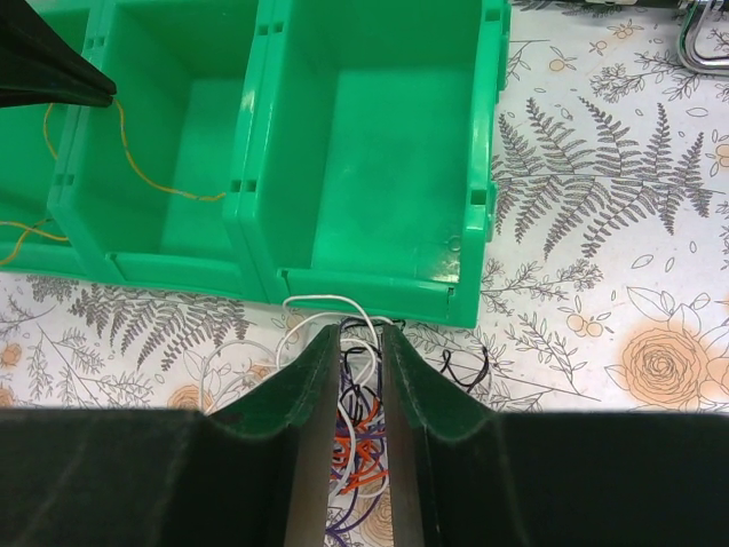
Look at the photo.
Query: What's the camera depth reading for the spot at <224, 373>, in cm? Roughly is fine.
Result: 30
Query: Which one's nearer, the spot at <482, 207> or the spot at <284, 283>?
Result: spot at <482, 207>
Query: How far does the spot at <343, 160> lie from the point of view of this shot, in cm? Roughly is fine.
Result: 30
Query: From the camera, how far is the spot at <79, 367>, in cm? Roughly is fine.
Result: 34
